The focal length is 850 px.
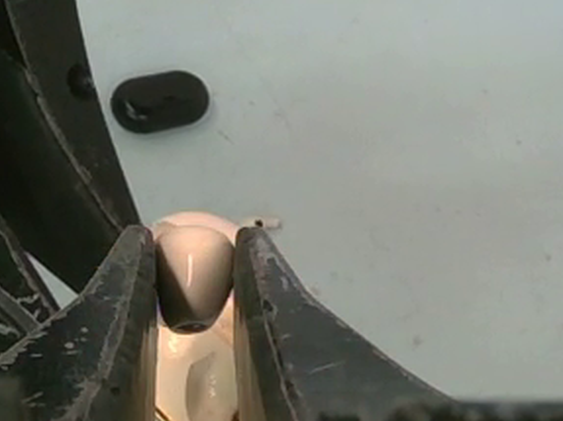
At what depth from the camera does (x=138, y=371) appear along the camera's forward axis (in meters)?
0.094

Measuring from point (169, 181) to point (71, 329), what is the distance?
440 millimetres

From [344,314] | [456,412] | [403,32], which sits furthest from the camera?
[403,32]

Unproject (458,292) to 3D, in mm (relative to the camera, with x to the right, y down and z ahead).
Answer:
(113, 52, 570)

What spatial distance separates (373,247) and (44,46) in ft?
1.300

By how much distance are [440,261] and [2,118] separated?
41.4cm

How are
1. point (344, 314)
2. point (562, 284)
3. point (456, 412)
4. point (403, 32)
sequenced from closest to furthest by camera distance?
point (456, 412) → point (344, 314) → point (562, 284) → point (403, 32)

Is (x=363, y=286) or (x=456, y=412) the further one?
(x=363, y=286)

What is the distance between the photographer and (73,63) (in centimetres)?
19.7

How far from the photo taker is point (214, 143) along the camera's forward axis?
22.03 inches

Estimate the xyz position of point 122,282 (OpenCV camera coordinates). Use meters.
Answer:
(-0.022, 0.010, 0.113)

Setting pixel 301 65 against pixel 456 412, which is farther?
pixel 301 65

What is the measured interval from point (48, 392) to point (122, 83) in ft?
1.547

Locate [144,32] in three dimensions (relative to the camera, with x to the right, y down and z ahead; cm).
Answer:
(-9.8, -12.7, 58.5)

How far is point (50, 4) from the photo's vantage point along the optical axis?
0.616 ft

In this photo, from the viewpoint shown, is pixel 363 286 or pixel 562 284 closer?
pixel 363 286

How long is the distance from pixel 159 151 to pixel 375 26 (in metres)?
0.230

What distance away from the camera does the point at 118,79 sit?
1.832ft

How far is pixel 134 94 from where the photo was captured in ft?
1.738

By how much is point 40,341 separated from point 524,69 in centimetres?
66.8

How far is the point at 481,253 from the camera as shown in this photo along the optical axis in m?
0.594

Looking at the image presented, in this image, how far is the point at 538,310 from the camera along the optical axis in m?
0.586

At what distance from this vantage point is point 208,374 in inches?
7.20
